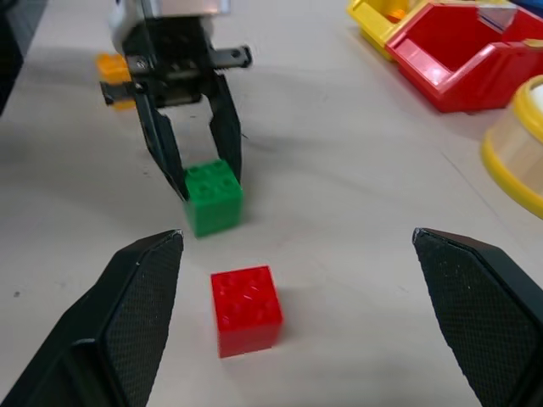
<question>is the surface at (x=176, y=30) nearer to camera compared to the surface at (x=265, y=236)</question>
<answer>yes</answer>
<question>How far into the scene is the surface at (x=159, y=84), counting from the camera in metres? Round it.</question>
<answer>0.21m</answer>
<question>The surface at (x=518, y=52) — depth in metres? Round it.</question>
<answer>0.33m</answer>
<question>What is the distance between the camera and the surface at (x=308, y=324) in metres? Round it.</question>
<answer>0.19m</answer>
<question>The surface at (x=235, y=377) is it farther from camera than the surface at (x=372, y=67)?</question>
<answer>no</answer>
<question>Let me check the distance from the surface at (x=308, y=324) to the surface at (x=518, y=52). (Unit: metres) Round it.</question>
<answer>0.35m</answer>
<question>What's the as-the-crow-flies distance from the surface at (x=372, y=67) to the surface at (x=235, y=377) in metres? Round it.</question>
<answer>0.40m</answer>
